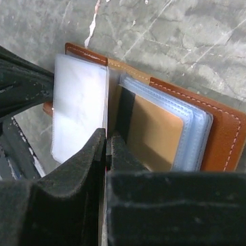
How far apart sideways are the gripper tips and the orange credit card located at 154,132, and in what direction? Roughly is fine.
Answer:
The left-right offset of the orange credit card located at 154,132 with respect to the end effector is 21 millimetres to the right.
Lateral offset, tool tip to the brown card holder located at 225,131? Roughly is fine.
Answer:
The side offset from the fingertips to the brown card holder located at 225,131 works out to 47 millimetres to the right.
